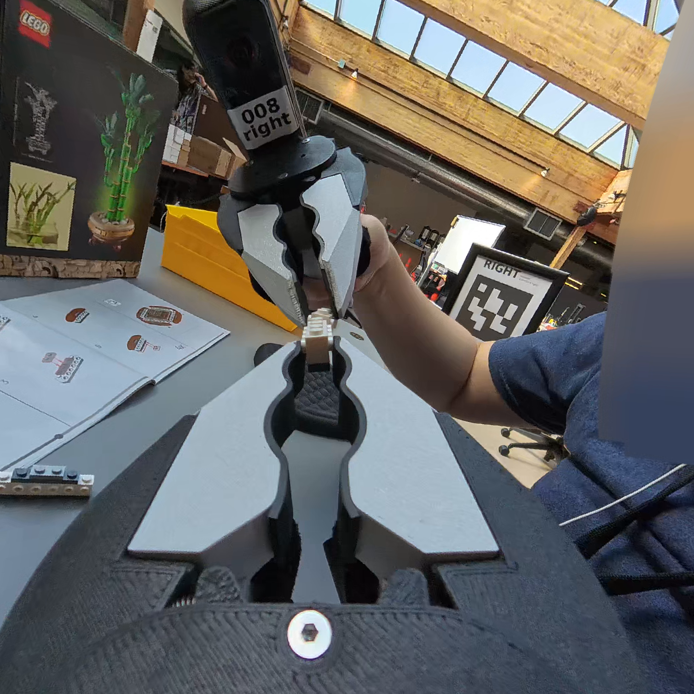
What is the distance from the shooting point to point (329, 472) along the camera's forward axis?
34.9cm

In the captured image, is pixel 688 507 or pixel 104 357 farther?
pixel 104 357

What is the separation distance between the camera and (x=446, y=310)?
1.087 metres

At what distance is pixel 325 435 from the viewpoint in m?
0.400

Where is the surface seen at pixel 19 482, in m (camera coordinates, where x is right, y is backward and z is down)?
(-0.184, -0.190, 0.076)

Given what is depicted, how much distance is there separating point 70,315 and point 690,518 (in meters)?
0.535

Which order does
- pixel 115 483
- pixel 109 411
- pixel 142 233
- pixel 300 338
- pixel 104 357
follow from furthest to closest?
pixel 300 338, pixel 142 233, pixel 104 357, pixel 109 411, pixel 115 483

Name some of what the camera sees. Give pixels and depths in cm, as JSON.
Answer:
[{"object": "yellow bin", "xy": [214, 259], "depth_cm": 63.1}, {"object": "white Lego strip", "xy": [316, 335], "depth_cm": 13.2}, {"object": "open instruction booklet", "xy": [23, 365], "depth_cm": 28.0}, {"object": "dark set box", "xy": [61, 150], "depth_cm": 39.2}]

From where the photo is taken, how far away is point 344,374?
11.6 cm

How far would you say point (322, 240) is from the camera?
0.187 m

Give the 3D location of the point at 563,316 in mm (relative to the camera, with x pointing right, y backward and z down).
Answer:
(2592, -4739, -341)

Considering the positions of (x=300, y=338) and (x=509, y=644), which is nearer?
(x=509, y=644)

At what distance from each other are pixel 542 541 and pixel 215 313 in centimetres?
57.4

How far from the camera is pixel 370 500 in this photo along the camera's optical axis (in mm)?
71

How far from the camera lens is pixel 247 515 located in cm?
6.7

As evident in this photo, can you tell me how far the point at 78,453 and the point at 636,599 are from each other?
1.174 feet

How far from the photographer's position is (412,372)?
44.2 centimetres

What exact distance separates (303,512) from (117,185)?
45.6 cm
